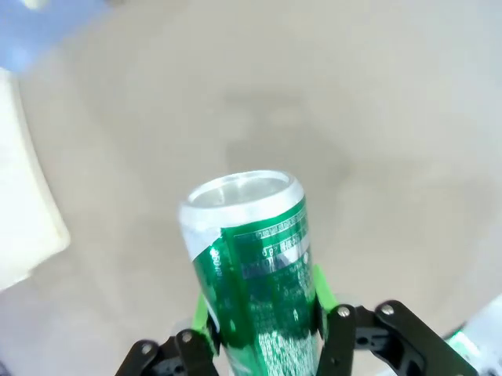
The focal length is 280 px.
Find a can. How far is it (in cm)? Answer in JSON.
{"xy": [243, 221], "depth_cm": 10.1}
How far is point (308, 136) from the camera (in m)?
0.285
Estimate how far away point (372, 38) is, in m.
0.263
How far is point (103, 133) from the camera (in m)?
0.274
